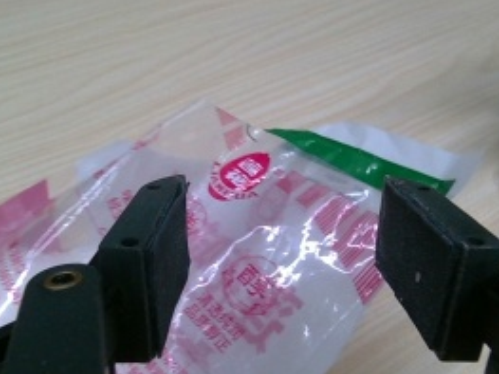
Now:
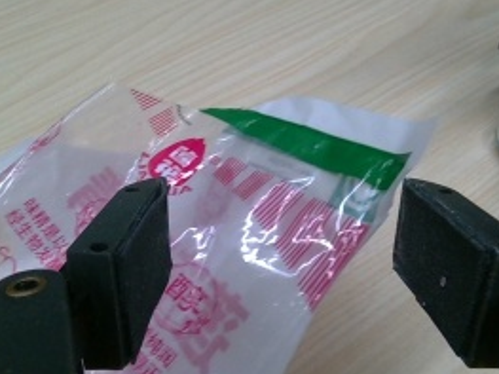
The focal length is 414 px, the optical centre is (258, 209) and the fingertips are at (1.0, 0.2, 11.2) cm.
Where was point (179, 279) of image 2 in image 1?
[248, 269]
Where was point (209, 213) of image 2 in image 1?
[275, 216]
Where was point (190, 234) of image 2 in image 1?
[260, 231]
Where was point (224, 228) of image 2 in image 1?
[289, 229]
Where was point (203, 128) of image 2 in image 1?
[268, 144]
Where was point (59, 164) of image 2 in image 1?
[153, 163]
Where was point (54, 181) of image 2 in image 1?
[147, 177]
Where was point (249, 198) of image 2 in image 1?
[310, 206]
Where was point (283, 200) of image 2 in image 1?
[341, 210]
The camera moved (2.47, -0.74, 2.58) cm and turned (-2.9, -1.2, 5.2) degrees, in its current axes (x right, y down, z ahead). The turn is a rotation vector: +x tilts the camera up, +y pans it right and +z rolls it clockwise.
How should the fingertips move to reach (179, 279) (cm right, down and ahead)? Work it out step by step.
Same point in image 1: (248, 269)
Lens distortion: small
With the camera's turn undone = (248, 269) rotated by (2.9, 1.2, -5.2) degrees = (261, 248)
Parallax in x = 261 - 179 = 82 px
Pixels from centre = 261 - 258 = 3 px
Depth = (focal length × move right - pixels from centre × move ahead) / parallax = (414 × 2.47 - 3 × 2.58) / 82 = (1022.58 - 7.74) / 82 = 1014.84 / 82 = 12.4 cm
Right of the camera = (x - centre x) × depth / focal length = (179 - 258) × 12.4 / 414 = -2.4 cm
Down from the camera = (y - centre y) × depth / focal length = (279 - 209) × 12.4 / 414 = 2.1 cm
From the fingertips = (right, down, depth) - fingertips = (-2.4, 2.1, 12.4) - (1.0, 0.2, 11.2) = (-3.4, 1.9, 1.2) cm
Between the fingers? no
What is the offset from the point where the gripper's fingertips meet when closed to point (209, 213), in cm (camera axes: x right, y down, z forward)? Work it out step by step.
Same point in image 1: (275, 216)
Lens distortion: small
With the camera's turn undone = (275, 216) rotated by (2.9, 1.2, -5.2) degrees = (283, 193)
Parallax in x = 283 - 209 = 74 px
Pixels from centre = 283 - 258 = 25 px
Depth = (focal length × move right - pixels from centre × move ahead) / parallax = (414 × 2.47 - 25 × 2.58) / 74 = (1022.58 - 64.5) / 74 = 958.08 / 74 = 12.9 cm
Right of the camera = (x - centre x) × depth / focal length = (209 - 258) × 12.9 / 414 = -1.5 cm
Down from the camera = (y - centre y) × depth / focal length = (213 - 209) × 12.9 / 414 = 0.1 cm
From the fingertips = (right, down, depth) - fingertips = (-1.5, 0.1, 12.9) - (1.0, 0.2, 11.2) = (-2.5, -0.1, 1.7) cm
Between the fingers? no
